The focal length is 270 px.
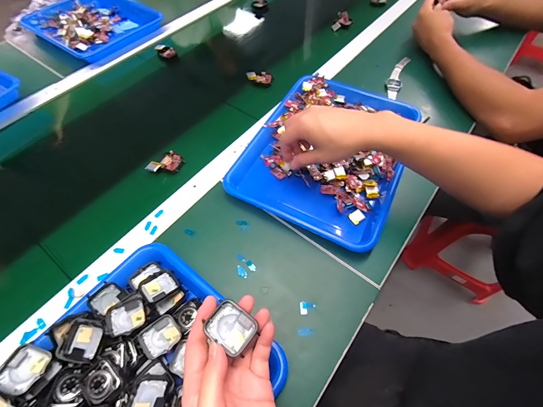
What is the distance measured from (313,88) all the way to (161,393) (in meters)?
0.541

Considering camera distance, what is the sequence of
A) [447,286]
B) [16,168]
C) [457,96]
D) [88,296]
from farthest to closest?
1. [16,168]
2. [447,286]
3. [457,96]
4. [88,296]

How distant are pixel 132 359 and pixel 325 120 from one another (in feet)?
1.183

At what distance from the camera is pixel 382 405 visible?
36.2cm

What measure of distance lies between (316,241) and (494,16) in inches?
29.11

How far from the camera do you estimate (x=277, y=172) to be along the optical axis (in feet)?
1.501

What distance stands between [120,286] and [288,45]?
1.310 m

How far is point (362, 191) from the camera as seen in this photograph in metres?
0.438

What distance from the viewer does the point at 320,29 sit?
1.193m

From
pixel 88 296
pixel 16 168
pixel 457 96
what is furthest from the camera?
pixel 16 168

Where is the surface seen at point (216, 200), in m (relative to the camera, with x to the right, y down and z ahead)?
(-0.089, -0.004, 0.441)

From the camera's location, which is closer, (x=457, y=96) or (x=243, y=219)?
(x=243, y=219)

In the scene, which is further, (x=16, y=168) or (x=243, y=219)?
(x=16, y=168)

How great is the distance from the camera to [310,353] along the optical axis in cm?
32.7

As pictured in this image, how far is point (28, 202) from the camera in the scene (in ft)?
4.096

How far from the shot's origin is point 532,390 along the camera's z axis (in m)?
0.230

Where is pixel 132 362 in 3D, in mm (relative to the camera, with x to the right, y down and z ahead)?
(-154, 177, 298)

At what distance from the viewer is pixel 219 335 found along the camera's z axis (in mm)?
248

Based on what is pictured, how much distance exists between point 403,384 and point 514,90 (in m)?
0.508

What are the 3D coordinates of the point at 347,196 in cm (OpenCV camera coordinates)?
(12.3, -1.2, 43.5)

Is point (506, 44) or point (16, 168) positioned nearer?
point (506, 44)

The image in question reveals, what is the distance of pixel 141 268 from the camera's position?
1.206 ft

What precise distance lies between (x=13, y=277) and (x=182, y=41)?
3.999ft
